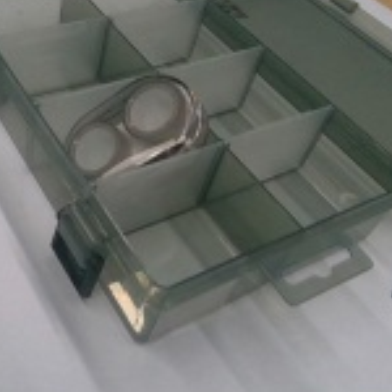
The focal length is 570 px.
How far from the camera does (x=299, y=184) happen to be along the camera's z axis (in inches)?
11.48

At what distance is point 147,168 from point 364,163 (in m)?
0.104

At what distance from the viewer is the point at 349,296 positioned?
25.7 cm

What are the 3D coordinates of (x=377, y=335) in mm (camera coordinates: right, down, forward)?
(69, 55, 248)

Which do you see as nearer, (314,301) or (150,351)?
(150,351)

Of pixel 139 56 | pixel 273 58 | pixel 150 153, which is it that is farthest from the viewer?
pixel 273 58

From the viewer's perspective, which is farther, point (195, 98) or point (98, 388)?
point (195, 98)

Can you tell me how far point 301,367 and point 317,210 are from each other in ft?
0.266

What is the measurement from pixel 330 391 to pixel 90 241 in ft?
0.341

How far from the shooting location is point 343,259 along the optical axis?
22.9 centimetres

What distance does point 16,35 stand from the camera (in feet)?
0.818

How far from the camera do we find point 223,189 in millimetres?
245

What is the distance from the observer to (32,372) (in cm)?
19.5

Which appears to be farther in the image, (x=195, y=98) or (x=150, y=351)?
(x=195, y=98)

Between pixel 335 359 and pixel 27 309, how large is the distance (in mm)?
118

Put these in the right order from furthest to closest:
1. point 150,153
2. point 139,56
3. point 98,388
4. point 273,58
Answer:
point 273,58 → point 139,56 → point 150,153 → point 98,388

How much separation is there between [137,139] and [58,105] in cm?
3.6

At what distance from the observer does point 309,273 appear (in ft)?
0.709

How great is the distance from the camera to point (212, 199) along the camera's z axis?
0.255 metres

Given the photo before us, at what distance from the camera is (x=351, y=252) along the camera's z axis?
223 millimetres

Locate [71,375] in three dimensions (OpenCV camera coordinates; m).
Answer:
(-0.044, 0.063, 0.198)

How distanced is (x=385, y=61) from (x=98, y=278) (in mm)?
258

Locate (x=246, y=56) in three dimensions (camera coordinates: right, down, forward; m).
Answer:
(0.024, -0.069, 0.287)
